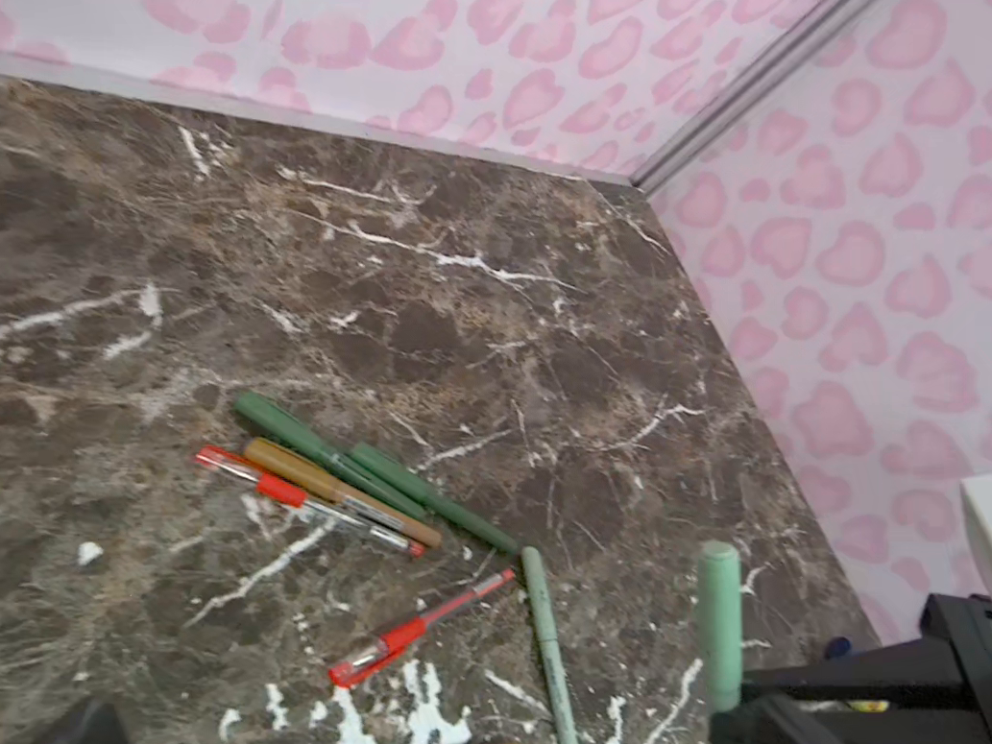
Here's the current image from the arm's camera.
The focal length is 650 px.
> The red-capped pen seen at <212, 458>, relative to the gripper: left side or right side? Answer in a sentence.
Relative to my fingers, the red-capped pen seen at <212, 458> is on my left.
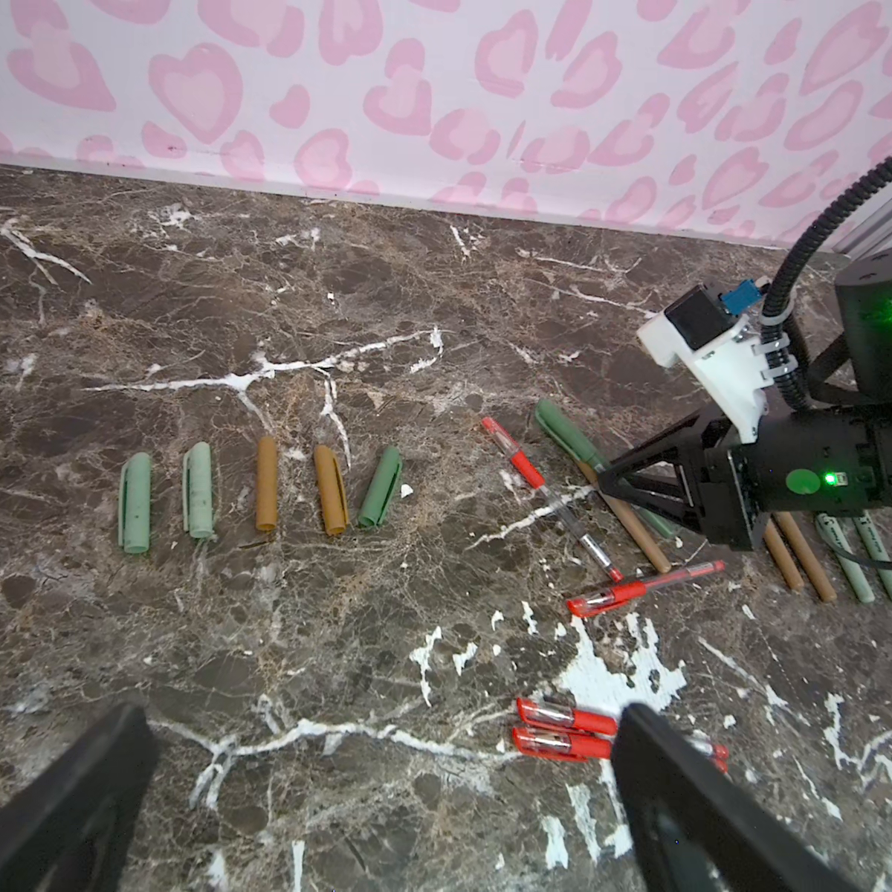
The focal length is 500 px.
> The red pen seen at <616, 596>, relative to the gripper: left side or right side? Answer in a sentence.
Relative to my fingers, the red pen seen at <616, 596> is on my right.
